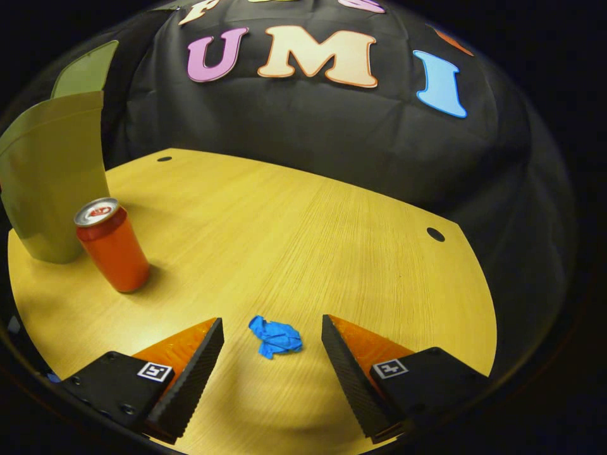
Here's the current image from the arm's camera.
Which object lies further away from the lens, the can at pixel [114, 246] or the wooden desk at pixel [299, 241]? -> the wooden desk
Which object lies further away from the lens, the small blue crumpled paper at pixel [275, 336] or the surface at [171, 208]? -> the surface at [171, 208]
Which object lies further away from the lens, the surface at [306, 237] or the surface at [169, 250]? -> the surface at [306, 237]
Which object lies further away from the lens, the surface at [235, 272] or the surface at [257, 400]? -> the surface at [235, 272]
